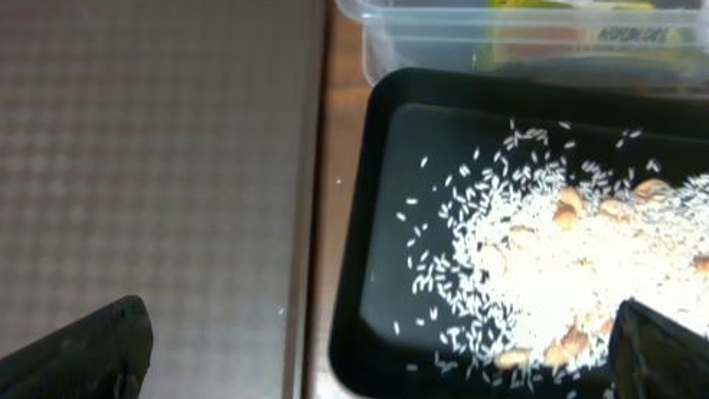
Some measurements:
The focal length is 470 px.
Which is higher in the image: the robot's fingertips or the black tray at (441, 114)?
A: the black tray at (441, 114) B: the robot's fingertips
A
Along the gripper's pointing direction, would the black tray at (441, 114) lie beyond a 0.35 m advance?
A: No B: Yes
A
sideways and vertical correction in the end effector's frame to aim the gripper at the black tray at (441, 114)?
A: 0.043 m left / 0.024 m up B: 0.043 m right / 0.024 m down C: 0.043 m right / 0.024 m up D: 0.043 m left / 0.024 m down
B
